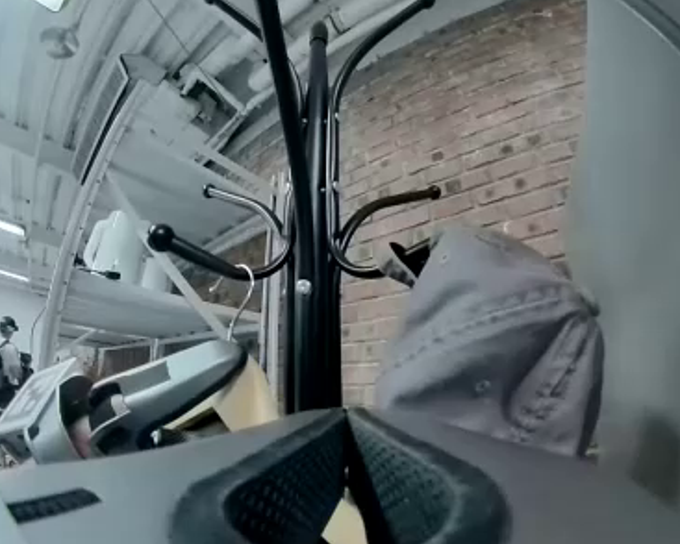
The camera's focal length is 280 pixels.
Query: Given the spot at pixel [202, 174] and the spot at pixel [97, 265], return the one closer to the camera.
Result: the spot at pixel [97, 265]
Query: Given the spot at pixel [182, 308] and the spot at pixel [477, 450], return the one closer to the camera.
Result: the spot at pixel [477, 450]
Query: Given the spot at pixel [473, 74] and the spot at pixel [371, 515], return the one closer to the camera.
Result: the spot at pixel [371, 515]
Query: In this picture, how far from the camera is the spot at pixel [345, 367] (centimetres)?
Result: 78.7 cm
